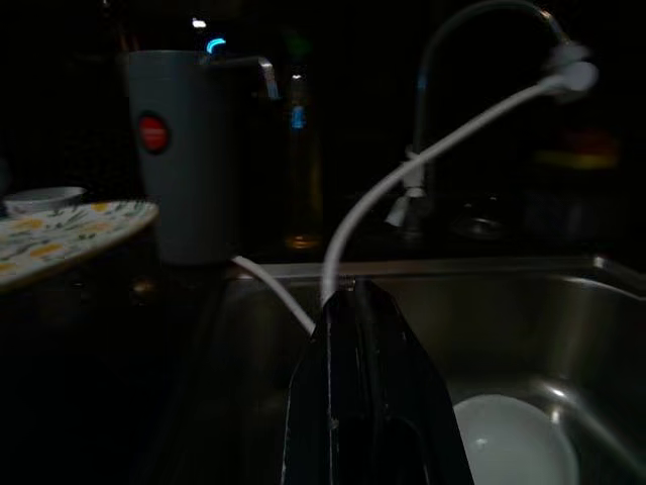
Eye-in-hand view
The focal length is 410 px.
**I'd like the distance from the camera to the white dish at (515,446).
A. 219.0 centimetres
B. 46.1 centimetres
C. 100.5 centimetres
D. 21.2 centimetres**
B

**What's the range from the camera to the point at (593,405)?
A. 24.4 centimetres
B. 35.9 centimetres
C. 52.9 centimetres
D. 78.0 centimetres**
C

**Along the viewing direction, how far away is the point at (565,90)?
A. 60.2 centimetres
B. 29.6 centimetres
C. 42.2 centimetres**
C

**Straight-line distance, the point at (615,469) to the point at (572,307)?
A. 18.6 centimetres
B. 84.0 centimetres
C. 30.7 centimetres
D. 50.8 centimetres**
A

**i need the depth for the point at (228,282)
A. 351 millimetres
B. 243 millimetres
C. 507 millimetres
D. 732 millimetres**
C

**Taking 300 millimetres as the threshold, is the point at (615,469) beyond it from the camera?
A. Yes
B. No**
A

